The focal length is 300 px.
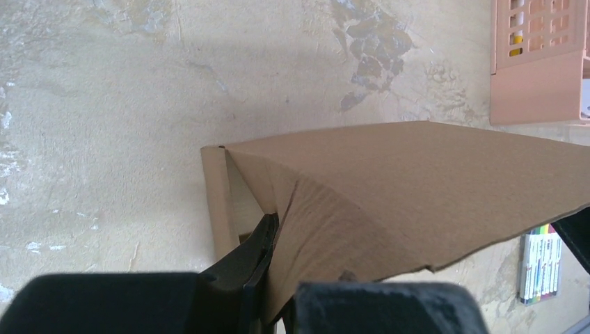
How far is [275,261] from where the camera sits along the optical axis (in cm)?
8.7

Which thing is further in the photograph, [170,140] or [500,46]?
[500,46]

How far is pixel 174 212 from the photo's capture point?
203 millimetres

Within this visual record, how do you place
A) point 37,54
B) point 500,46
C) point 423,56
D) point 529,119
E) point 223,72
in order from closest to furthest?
point 37,54
point 223,72
point 423,56
point 529,119
point 500,46

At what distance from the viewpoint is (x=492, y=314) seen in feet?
1.321

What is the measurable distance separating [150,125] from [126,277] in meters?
0.182

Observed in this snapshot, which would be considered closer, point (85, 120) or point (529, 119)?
point (85, 120)

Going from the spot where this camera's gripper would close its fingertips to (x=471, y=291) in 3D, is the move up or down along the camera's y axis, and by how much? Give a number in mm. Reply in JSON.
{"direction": "down", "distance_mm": 129}

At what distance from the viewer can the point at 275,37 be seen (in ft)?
0.761

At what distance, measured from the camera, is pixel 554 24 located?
31.7 centimetres

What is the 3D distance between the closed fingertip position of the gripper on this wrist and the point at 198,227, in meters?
0.091

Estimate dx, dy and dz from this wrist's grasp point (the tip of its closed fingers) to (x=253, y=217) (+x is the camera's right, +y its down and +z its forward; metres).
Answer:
(-0.027, 0.011, 0.078)

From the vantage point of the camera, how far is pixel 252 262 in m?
0.085

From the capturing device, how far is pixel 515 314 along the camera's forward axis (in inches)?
17.05

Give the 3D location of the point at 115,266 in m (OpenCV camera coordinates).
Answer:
(-0.117, 0.061, 0.187)

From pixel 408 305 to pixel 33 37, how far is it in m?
0.224

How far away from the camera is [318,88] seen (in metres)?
0.253

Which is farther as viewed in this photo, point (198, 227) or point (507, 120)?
point (507, 120)

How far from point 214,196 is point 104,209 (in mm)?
67

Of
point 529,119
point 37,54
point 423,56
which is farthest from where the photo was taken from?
point 529,119

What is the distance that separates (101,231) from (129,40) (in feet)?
0.394

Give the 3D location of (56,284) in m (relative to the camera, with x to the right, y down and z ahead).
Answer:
(-0.027, 0.013, 0.032)

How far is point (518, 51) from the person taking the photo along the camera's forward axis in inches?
13.79

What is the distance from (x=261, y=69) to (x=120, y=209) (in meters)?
0.138

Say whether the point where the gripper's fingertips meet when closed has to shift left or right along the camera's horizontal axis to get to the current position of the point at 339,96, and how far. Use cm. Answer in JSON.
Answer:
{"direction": "right", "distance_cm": 4.3}

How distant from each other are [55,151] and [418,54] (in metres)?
0.318

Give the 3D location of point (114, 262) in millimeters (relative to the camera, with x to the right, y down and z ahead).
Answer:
(-117, 58, 187)
